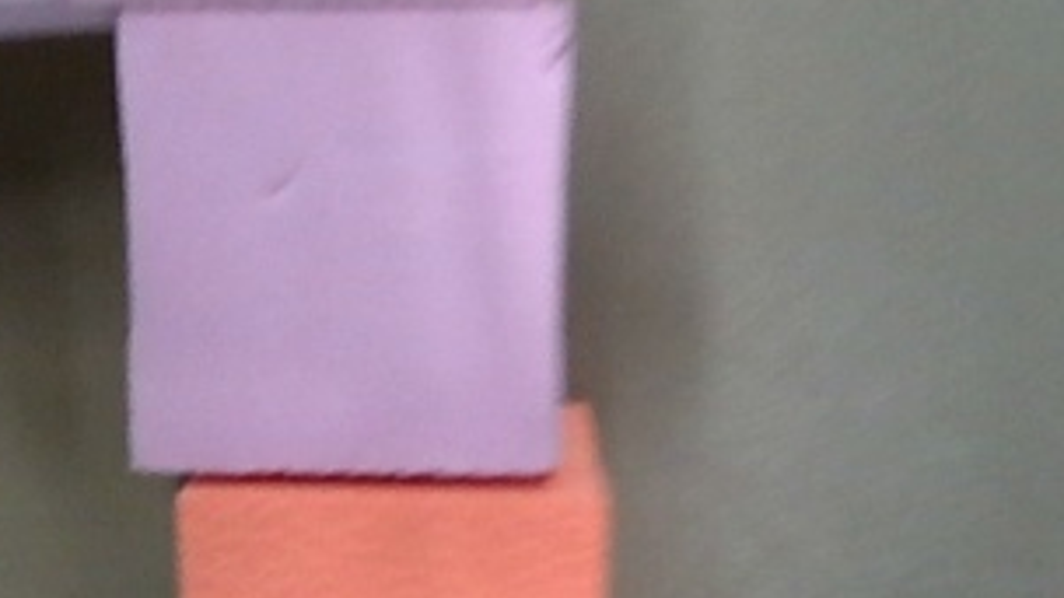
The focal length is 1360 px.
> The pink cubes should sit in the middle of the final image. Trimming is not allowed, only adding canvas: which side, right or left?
left
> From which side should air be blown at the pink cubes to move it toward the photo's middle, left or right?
left
